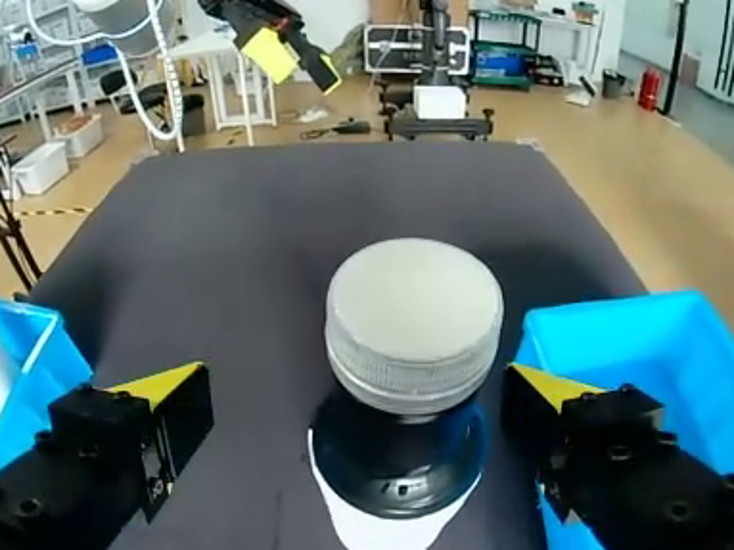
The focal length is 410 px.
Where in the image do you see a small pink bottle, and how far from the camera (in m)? Not in the image
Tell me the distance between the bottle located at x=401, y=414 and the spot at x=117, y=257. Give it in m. About 0.44 m
